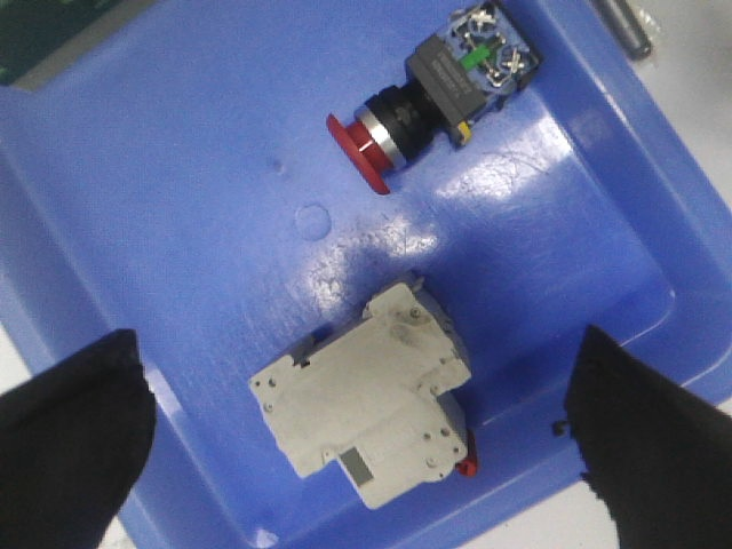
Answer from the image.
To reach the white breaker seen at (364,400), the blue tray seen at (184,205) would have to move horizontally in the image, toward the right.
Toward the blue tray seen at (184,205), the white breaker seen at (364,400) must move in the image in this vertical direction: up.
